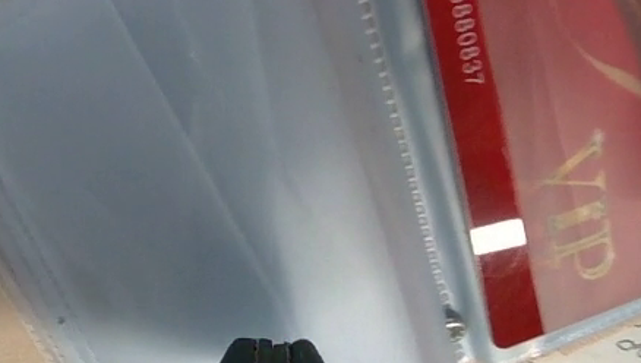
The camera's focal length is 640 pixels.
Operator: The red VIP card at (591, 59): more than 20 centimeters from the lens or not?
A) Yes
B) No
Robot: B)
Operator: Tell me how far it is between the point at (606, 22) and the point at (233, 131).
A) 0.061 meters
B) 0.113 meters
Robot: A)
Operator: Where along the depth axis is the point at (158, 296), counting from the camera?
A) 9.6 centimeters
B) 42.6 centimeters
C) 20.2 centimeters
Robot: A)
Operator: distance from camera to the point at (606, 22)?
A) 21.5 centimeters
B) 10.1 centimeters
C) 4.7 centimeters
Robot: B)
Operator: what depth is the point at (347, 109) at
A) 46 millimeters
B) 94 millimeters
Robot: B)
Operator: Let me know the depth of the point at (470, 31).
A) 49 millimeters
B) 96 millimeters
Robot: B)
